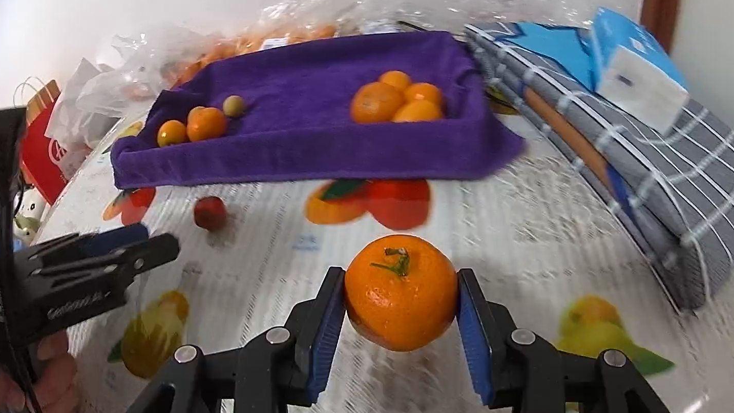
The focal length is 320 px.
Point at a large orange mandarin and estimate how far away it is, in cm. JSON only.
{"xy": [401, 283], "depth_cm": 10.3}
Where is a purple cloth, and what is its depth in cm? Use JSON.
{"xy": [261, 145], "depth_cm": 20.5}
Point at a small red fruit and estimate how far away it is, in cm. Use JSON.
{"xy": [210, 209], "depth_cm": 18.4}
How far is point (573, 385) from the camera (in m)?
0.061
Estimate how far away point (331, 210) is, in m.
0.200
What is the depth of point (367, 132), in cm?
19.9
